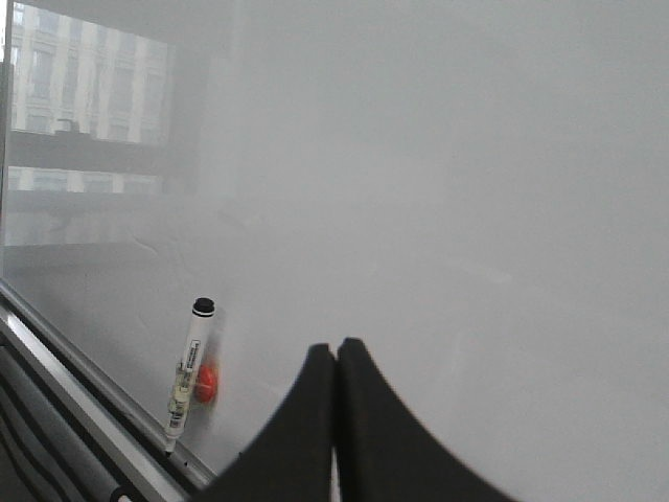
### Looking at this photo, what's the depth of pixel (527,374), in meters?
approx. 0.234 meters

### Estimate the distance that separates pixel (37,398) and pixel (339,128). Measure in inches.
approx. 23.4 inches

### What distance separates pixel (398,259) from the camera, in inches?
approx. 10.9 inches

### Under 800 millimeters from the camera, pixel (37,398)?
yes

